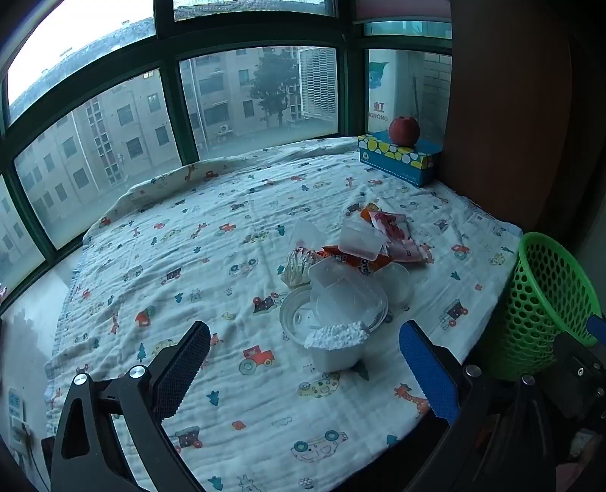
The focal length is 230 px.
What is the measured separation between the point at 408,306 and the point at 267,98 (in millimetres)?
724

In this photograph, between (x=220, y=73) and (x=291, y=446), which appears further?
(x=220, y=73)

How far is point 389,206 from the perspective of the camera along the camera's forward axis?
0.452m

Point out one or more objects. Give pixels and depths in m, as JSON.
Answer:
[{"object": "orange snack wrapper", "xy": [356, 259], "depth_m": 0.269}, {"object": "red apple", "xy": [405, 130], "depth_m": 0.481}, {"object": "white foam cup", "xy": [336, 351], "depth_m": 0.198}]

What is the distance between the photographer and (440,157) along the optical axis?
0.490m

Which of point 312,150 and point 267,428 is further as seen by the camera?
point 312,150

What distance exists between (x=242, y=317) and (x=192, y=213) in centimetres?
34.0

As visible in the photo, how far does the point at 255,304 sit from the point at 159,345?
0.514 feet

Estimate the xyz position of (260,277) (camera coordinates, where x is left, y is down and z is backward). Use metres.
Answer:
(0.064, 0.030, -0.351)

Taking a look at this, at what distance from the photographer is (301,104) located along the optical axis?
698 mm

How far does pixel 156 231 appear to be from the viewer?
0.475 metres

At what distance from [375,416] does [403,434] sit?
0.038m

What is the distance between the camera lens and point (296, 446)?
175mm

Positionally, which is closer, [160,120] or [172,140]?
[160,120]

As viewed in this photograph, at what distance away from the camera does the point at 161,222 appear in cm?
50.0

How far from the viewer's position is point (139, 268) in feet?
1.265

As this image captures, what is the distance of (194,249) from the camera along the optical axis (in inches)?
16.32

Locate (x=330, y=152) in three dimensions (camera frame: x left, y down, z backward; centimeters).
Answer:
(-9.3, -34.7, -71.2)
